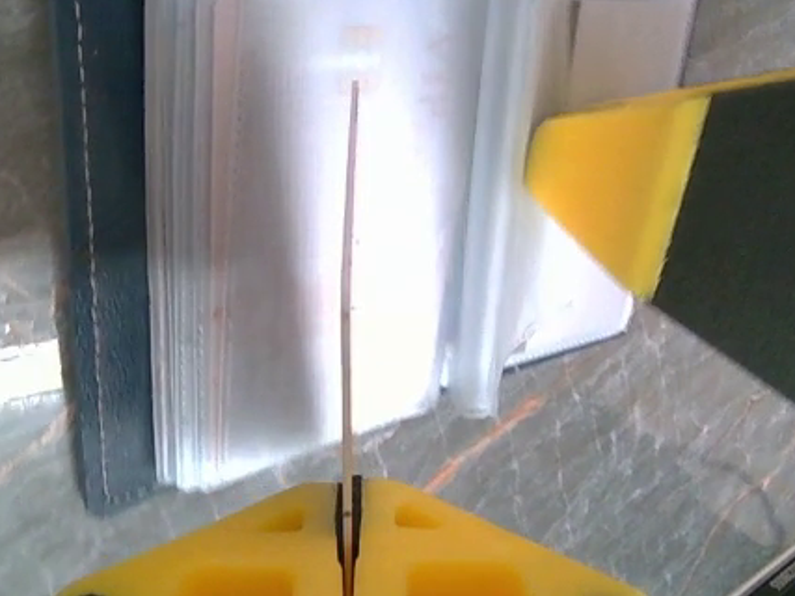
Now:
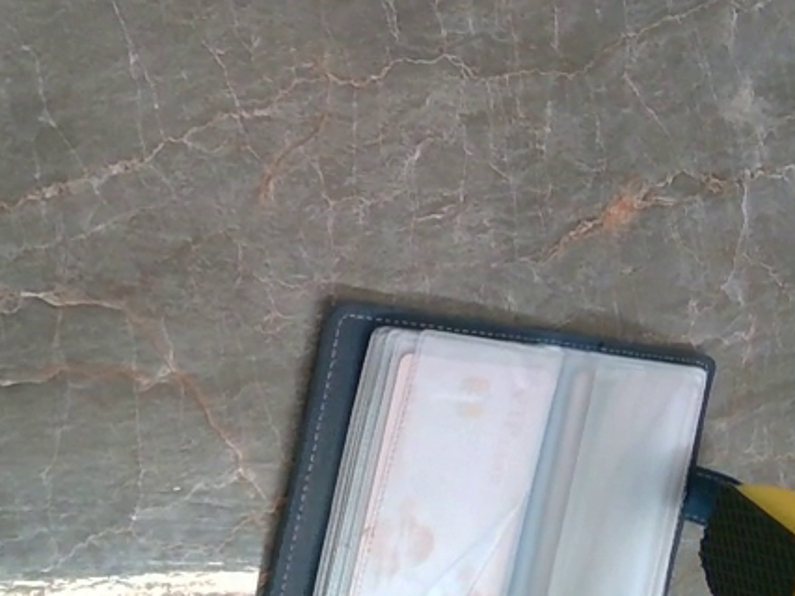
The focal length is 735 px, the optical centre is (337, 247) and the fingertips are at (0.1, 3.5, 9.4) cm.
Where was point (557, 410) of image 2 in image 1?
[493, 67]
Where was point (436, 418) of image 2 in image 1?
[300, 103]
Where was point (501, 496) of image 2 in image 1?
[425, 214]
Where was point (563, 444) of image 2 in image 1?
[505, 122]
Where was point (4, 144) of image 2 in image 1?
out of view
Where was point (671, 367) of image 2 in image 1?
out of view
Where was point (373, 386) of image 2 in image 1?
[172, 62]
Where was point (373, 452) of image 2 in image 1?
[199, 183]
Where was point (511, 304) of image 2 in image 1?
out of view
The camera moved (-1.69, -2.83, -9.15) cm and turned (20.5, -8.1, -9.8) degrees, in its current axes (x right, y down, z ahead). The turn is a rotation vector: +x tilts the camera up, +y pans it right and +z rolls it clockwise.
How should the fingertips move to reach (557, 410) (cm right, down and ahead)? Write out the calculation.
Same point in image 1: (493, 67)
Lens distortion: small
Without the rotation = (493, 67) rotated by (-20.5, 8.1, 9.8) degrees = (609, 370)
Shift in x = 609 - 557 = 52 px
Pixels from centre = 609 - 337 = 272 px
Depth = (focal length * move right - pixels from centre * move ahead) / shift = (735 * (-1.69) - 272 * (-9.15)) / 52 = (-1242.15 - (-2488.8)) / 52 = 1246.65 / 52 = 24.0 cm
Right of the camera = (x - centre x) * depth / focal length = (557 - 337) * 24.0 / 735 = 7.2 cm
Down from the camera = (y - centre y) * depth / focal length = (410 - 247) * 24.0 / 735 = 5.3 cm
From the fingertips = (right, down, depth) - fingertips = (7.2, 5.3, 24.0) - (0.1, 3.5, 9.4) = (7.1, 1.8, 14.6) cm
Between the fingers? no
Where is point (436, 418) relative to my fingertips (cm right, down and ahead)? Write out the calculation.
Same point in image 1: (300, 103)
Lens distortion: small
Without the rotation = (300, 103) rotated by (-20.5, 8.1, 9.8) degrees = (407, 373)
Shift in y = 373 - 418 = -45 px
Pixels from centre = 373 - 247 = 126 px
Depth = (focal length * move down - pixels from centre * move ahead) / shift = (735 * (-2.83) - 126 * (-9.15)) / (-45) = (-2080.05 - (-1152.9)) / (-45) = -927.15 / (-45) = 20.6 cm
Right of the camera = (x - centre x) * depth / focal length = (436 - 337) * 20.6 / 735 = 2.8 cm
Down from the camera = (y - centre y) * depth / focal length = (418 - 247) * 20.6 / 735 = 4.8 cm
From the fingertips = (right, down, depth) - fingertips = (2.8, 4.8, 20.6) - (0.1, 3.5, 9.4) = (2.7, 1.3, 11.2) cm
Between the fingers? no
